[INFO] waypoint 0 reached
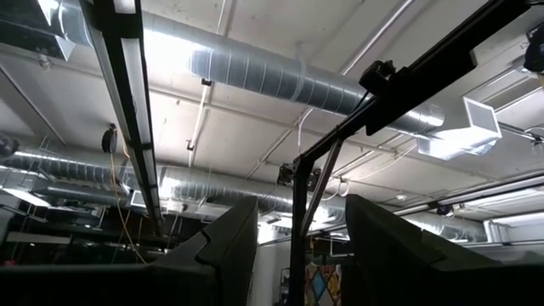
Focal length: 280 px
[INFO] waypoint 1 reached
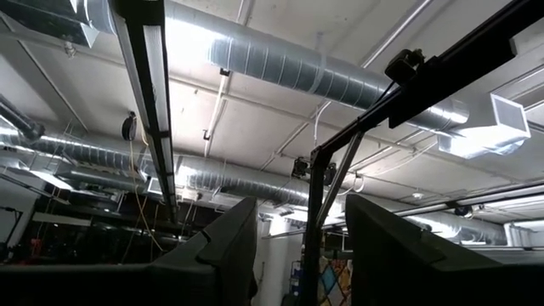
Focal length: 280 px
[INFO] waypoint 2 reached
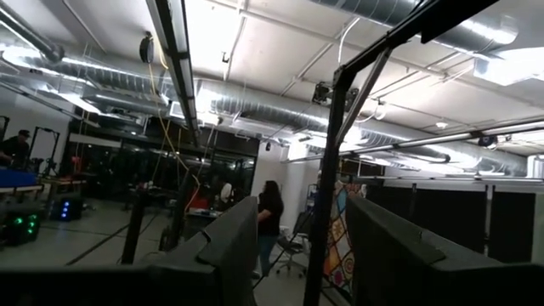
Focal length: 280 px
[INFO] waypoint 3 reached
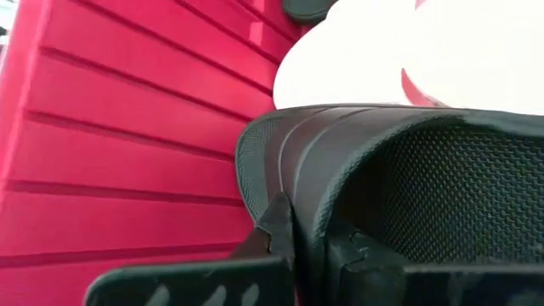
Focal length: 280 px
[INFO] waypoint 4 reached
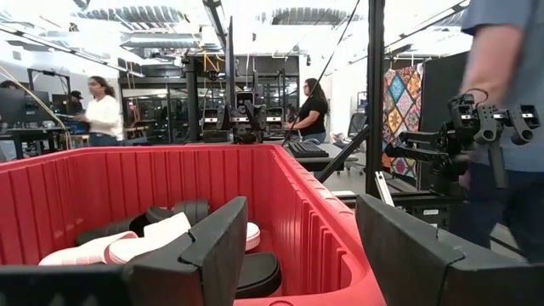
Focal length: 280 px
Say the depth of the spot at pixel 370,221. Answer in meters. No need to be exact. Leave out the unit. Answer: 0.1
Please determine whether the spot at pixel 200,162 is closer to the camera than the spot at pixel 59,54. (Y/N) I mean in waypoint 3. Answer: N
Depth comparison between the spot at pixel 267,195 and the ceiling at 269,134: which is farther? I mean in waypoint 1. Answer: spot at pixel 267,195
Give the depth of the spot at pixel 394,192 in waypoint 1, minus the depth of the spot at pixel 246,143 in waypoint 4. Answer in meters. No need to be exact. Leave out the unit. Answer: 4.1
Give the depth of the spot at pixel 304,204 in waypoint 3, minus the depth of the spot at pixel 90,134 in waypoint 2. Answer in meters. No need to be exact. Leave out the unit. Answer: -5.5
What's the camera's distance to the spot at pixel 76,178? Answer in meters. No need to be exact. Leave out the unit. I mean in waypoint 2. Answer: 5.3
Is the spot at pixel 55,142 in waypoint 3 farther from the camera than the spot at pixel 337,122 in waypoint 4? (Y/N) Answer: N
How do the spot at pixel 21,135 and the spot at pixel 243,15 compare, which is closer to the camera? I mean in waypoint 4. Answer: spot at pixel 21,135
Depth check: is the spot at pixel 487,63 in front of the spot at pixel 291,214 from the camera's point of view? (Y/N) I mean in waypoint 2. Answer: Y
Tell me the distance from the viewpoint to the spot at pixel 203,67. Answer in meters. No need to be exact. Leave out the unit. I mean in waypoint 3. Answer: 0.2
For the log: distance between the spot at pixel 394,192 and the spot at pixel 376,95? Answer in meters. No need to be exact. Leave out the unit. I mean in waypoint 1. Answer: 3.3
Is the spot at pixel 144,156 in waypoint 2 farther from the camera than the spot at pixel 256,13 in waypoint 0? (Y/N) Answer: Y
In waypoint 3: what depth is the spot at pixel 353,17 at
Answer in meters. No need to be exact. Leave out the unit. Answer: 0.2
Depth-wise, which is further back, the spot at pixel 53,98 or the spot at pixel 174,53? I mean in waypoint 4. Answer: spot at pixel 174,53
